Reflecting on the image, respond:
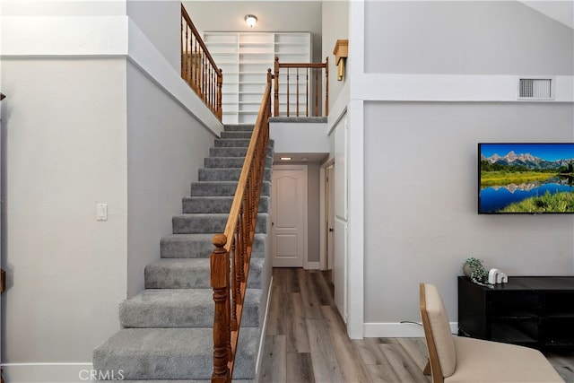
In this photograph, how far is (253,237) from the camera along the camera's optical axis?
8.61ft

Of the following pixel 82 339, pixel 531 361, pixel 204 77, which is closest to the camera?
pixel 531 361

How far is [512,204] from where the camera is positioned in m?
2.82

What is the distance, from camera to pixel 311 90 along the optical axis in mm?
6633

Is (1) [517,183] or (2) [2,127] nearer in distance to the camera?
(2) [2,127]

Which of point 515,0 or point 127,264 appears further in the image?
point 515,0

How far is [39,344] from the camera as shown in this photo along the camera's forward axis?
2191mm

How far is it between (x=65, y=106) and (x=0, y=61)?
502 mm

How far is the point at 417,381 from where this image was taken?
2273mm

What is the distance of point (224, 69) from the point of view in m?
6.59

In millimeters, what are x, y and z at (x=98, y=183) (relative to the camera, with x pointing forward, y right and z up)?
(2215, -1370, 59)

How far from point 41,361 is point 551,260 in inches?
174

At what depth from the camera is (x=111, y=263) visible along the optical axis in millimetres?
2213

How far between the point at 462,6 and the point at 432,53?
20.2 inches

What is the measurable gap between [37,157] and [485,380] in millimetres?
3216

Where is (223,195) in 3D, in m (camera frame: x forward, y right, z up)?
(3.74, -0.77, -0.04)

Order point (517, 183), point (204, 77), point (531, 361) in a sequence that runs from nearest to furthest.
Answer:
point (531, 361) < point (517, 183) < point (204, 77)

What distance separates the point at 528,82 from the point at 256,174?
2.77 meters

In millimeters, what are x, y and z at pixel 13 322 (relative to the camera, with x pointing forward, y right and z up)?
(2178, -1948, -934)

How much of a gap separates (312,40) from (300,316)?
5626 mm

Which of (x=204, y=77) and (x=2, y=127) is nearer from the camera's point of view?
(x=2, y=127)

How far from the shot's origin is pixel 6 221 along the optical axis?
215 centimetres

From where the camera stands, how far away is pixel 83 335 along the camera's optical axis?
2.20m
